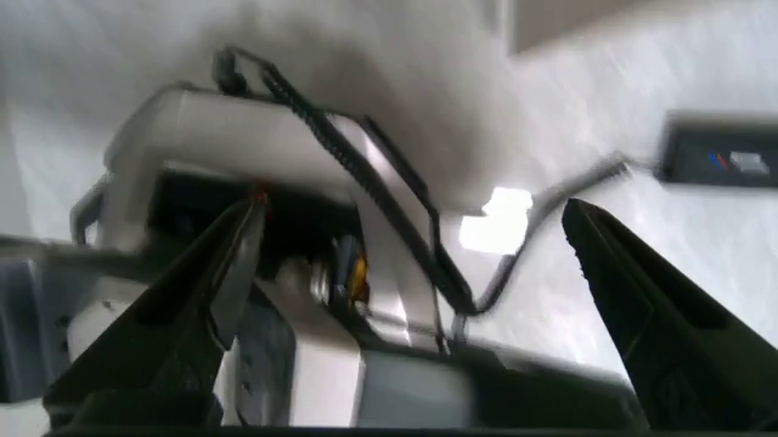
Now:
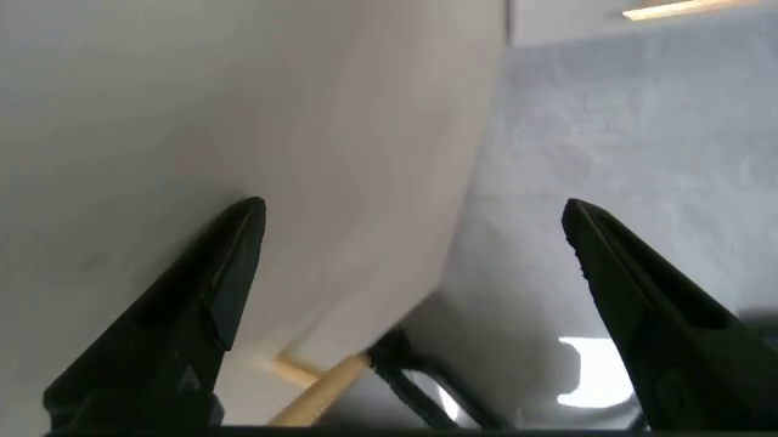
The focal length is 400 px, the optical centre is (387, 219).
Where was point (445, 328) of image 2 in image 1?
[369, 111]
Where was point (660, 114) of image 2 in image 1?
out of view
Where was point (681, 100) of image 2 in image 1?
out of view
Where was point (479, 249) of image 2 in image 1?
[418, 22]
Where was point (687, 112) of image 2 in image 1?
out of view
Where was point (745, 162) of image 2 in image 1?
out of view
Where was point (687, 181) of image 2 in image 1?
out of view
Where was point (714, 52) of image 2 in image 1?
out of view
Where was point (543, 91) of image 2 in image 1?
out of view
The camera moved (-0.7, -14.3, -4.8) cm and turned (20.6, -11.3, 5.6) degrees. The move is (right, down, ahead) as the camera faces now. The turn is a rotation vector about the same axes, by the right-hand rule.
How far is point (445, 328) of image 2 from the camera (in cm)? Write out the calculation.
Same point in image 1: (369, 111)
Lens distortion: small
Corrected for the turn = (369, 111) rotated by (-20.6, 11.3, -5.6) degrees = (445, 256)
Shift in y = 256 - 328 = -72 px
Pixels from centre = 256 - 219 = 37 px
Depth = (focal length * move down - pixels from centre * move ahead) / shift = (400 * (-14.3) - 37 * (-4.8)) / (-72) = (-5720 - (-177.6)) / (-72) = -5542.4 / (-72) = 77.0 cm
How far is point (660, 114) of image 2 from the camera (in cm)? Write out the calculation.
Same point in image 1: out of view, so can't triangulate
Depth ≈ 67.0 cm
